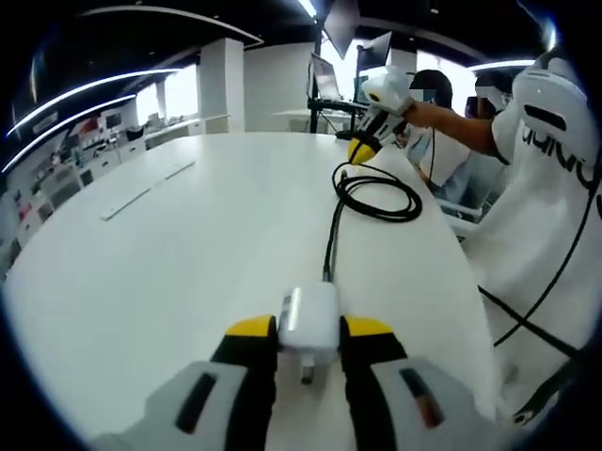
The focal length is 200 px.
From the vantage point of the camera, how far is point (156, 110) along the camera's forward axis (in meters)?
4.089

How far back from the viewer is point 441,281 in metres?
0.162

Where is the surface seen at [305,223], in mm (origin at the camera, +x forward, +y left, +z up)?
(242, 0, 2)

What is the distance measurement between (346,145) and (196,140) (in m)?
0.725

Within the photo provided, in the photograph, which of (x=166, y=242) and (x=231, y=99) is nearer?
(x=166, y=242)

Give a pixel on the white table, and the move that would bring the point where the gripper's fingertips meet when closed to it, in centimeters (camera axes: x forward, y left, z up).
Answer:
(207, 244), offset (7.9, 10.8, 2.8)

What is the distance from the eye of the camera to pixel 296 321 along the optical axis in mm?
93

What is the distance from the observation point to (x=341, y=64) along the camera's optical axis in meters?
3.447

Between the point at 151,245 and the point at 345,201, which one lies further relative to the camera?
the point at 345,201

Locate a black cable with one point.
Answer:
(331, 235)

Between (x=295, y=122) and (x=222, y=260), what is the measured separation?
8.249 feet

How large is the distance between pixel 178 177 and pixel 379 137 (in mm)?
442

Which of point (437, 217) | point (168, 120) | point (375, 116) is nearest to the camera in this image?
point (437, 217)

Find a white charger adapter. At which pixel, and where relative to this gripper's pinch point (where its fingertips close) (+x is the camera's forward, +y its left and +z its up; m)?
(308,319), offset (-0.030, -0.004, 0.002)

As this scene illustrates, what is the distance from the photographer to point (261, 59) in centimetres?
399.1

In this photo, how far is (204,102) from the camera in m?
3.594

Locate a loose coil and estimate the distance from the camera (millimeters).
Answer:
[378,196], 307 millimeters

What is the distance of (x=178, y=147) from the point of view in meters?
0.699

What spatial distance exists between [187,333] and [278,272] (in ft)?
0.323

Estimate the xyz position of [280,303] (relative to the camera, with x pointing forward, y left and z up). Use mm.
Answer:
(149, 20, -63)

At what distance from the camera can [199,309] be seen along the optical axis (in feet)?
0.449
